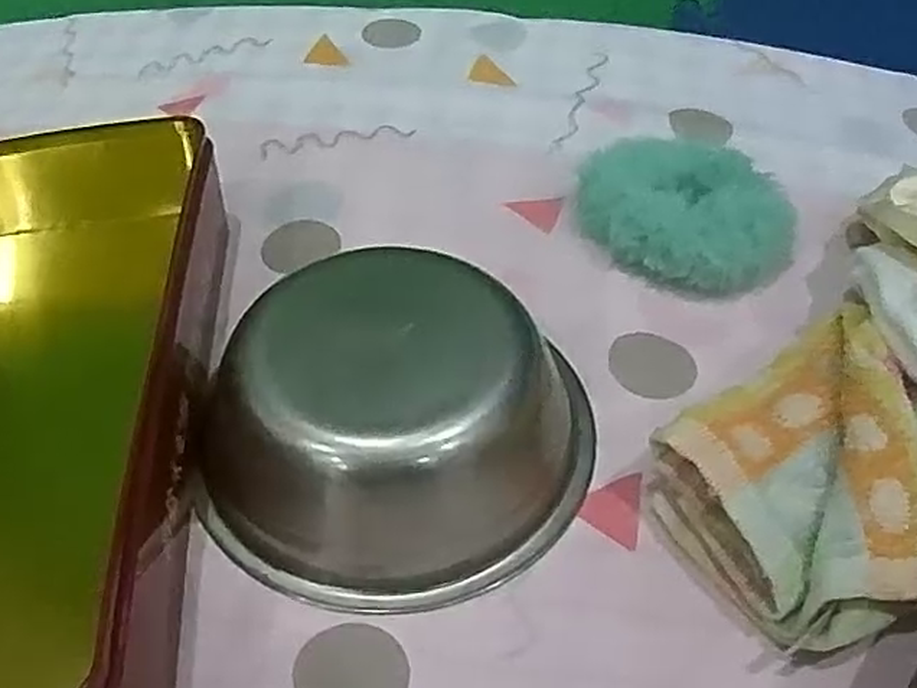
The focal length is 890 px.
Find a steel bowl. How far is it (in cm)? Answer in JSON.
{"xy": [395, 437], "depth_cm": 23.3}
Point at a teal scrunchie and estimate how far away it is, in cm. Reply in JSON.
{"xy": [684, 217], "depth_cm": 31.0}
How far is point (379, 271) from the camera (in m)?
0.268
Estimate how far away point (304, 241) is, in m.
0.340
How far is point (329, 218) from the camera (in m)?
0.347
